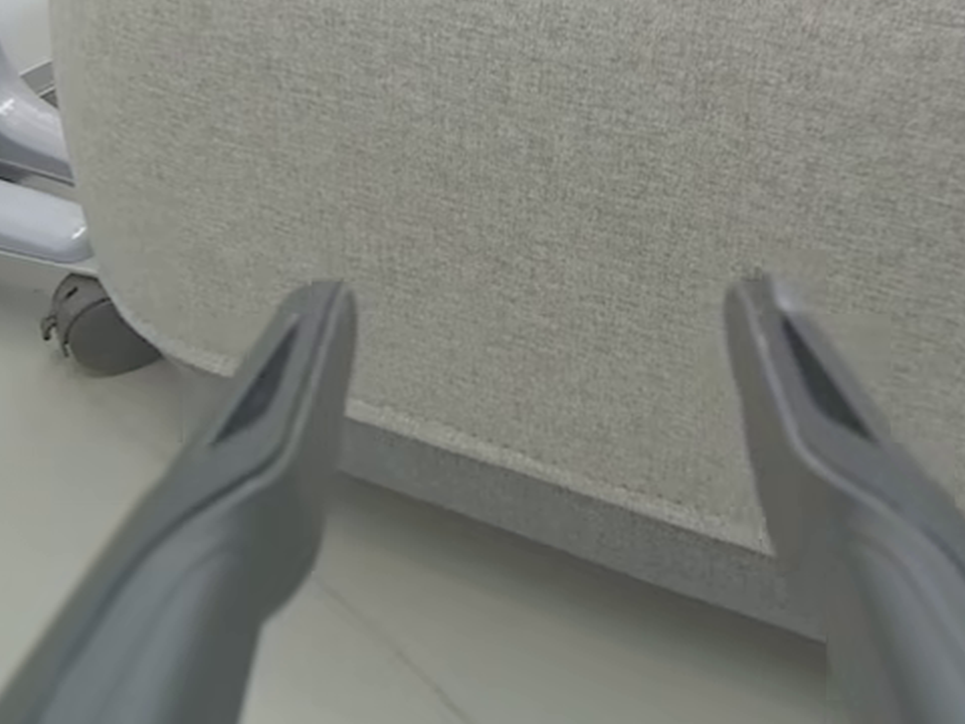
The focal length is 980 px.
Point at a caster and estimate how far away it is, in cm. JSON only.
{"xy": [99, 342], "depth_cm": 52.3}
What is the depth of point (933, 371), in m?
0.257
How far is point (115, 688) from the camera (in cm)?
6.2
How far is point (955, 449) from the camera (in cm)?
26.7
